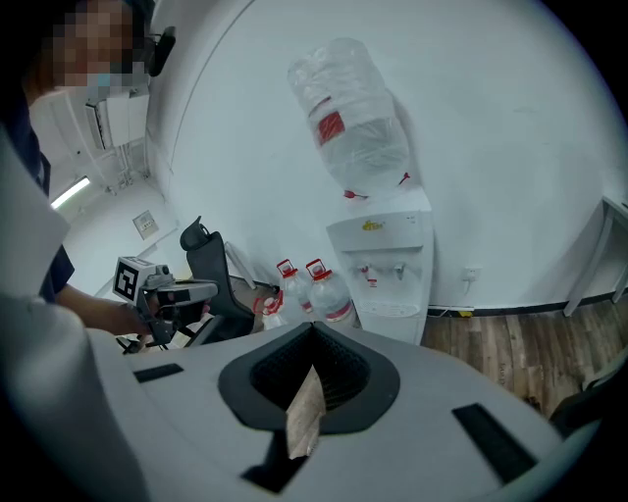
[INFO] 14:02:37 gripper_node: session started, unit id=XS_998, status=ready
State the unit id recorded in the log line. The unit id in the log line is XS_998.
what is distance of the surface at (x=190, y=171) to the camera Depth: 1.231m.
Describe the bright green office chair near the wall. The office chair near the wall is black, not bright green.
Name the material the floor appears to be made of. Wood or wood-look planks
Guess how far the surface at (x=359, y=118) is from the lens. Depth: 0.277m.
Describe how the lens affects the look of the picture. The picture has strong wide-angle distortion, with curved lines and dark corners.
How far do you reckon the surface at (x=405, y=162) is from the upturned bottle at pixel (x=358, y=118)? It's about 0.175m.
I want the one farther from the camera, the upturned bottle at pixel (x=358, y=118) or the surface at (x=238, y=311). The surface at (x=238, y=311).
